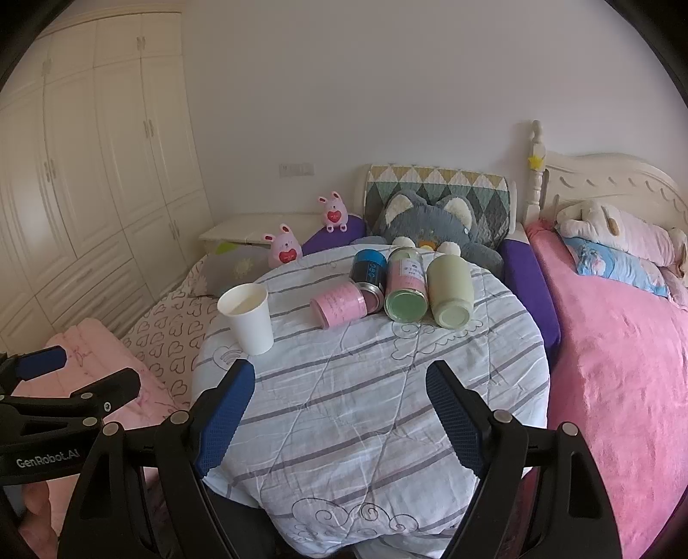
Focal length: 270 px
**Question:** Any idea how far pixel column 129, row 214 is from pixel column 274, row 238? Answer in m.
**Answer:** 1.38 m

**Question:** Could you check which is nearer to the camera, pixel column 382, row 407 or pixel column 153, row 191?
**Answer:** Pixel column 382, row 407

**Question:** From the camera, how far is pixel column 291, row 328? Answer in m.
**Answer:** 0.42 m

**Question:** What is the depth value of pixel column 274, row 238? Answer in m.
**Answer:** 0.80 m

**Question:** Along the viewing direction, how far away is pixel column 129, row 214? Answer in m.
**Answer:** 1.32 m

